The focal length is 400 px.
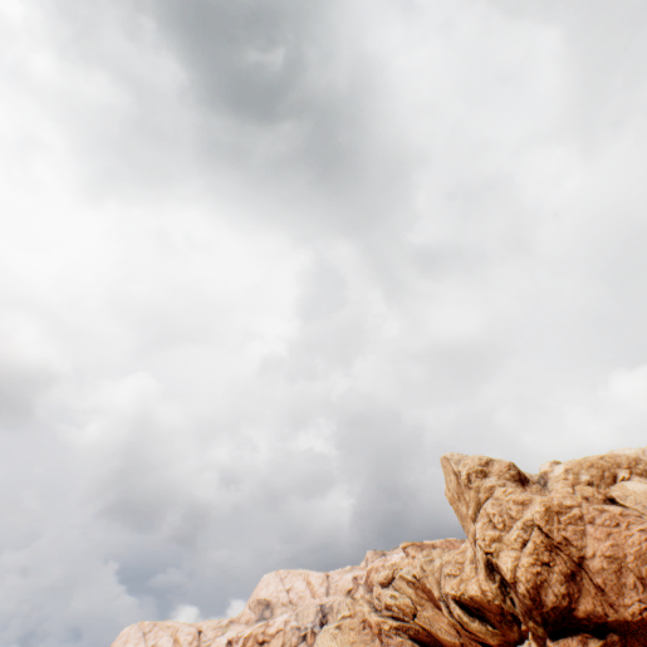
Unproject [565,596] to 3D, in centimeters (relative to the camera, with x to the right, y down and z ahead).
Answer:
(2669, 2947, 4484)

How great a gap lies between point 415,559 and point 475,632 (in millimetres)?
16574

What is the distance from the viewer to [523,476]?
6202cm

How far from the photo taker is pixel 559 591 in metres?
45.2

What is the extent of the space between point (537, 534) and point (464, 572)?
26.6 meters

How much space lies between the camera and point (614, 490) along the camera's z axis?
53543 mm

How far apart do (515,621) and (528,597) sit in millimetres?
23218

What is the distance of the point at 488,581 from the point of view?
173 feet

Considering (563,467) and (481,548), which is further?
(563,467)

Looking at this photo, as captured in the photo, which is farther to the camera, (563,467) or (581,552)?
(563,467)

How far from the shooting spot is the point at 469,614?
220 feet

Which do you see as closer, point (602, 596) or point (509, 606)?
point (602, 596)

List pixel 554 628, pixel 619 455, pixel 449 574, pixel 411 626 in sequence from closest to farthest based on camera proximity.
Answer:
pixel 554 628 < pixel 619 455 < pixel 449 574 < pixel 411 626

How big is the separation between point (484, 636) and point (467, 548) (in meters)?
12.0

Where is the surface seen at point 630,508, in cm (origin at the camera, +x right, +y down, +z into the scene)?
(3834, 2273, 4978)

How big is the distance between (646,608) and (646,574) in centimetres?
300

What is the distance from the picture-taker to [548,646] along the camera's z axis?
46.2 meters

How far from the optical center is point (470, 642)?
70.7 meters

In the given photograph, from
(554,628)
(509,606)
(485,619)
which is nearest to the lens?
(554,628)

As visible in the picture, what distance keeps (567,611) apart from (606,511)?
38.8 ft

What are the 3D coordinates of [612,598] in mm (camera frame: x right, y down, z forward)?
(30564, 28655, 42919)

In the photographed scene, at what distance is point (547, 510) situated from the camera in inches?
1918

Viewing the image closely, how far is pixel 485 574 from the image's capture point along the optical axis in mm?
52954
